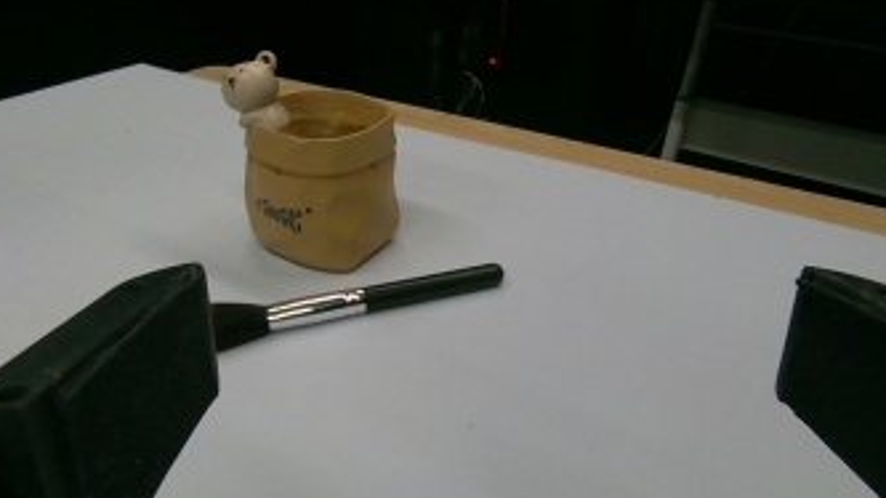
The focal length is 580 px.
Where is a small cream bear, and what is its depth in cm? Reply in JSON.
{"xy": [251, 83], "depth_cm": 27.4}
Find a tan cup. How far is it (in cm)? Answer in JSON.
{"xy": [320, 198], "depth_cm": 28.3}
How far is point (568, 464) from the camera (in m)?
0.211
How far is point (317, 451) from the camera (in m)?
0.214
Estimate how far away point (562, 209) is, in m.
0.376
